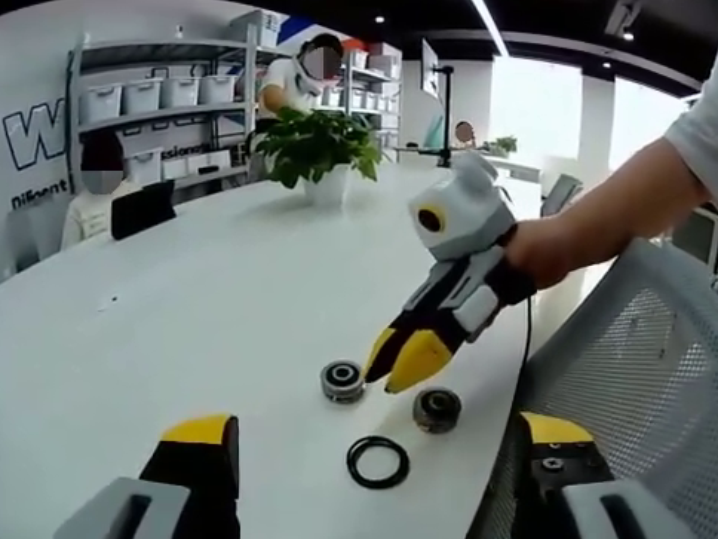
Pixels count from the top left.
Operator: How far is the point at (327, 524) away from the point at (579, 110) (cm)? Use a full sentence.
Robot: Between the point at (327, 524) and the point at (579, 110), the distance is 578.1 centimeters.
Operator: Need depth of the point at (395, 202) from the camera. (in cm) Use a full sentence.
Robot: The camera sees the point at (395, 202) at a depth of 96.3 centimeters.
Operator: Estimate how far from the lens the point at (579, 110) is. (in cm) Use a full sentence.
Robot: The distance between the camera and the point at (579, 110) comes out to 372.0 centimeters.
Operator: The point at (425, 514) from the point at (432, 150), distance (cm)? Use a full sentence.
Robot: A string stretched from the point at (425, 514) to the point at (432, 150) would measure 215.3 centimeters.
